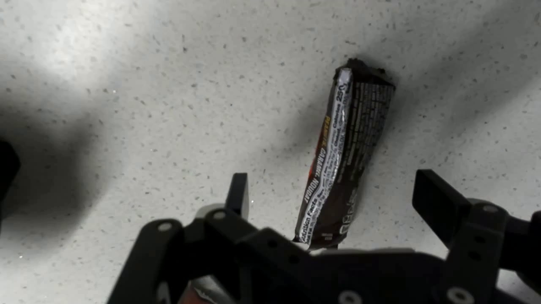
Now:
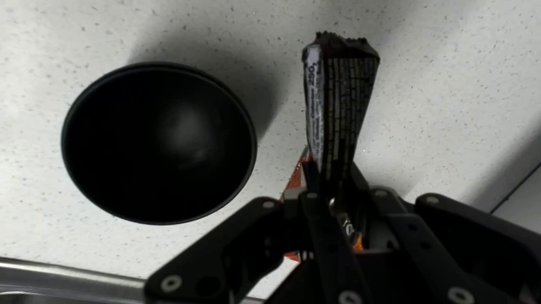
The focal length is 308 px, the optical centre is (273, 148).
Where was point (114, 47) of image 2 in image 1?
out of view
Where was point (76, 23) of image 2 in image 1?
out of view
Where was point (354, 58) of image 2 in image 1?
moved
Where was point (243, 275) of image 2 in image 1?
on the gripper
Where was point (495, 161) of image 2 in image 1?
out of view
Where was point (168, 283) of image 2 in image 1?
on the gripper
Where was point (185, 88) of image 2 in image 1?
out of view
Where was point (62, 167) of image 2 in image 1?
out of view
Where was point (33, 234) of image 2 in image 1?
out of view
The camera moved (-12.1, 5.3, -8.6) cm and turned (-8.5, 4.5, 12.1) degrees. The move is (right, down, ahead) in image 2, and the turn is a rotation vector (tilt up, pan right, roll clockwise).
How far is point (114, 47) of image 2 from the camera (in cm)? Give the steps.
Match in image 1: out of view, so can't triangulate
Depth by eye ≈ 22.1 cm
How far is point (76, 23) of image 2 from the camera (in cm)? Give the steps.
Match in image 1: out of view, so can't triangulate
Depth by eye ≈ 20.8 cm
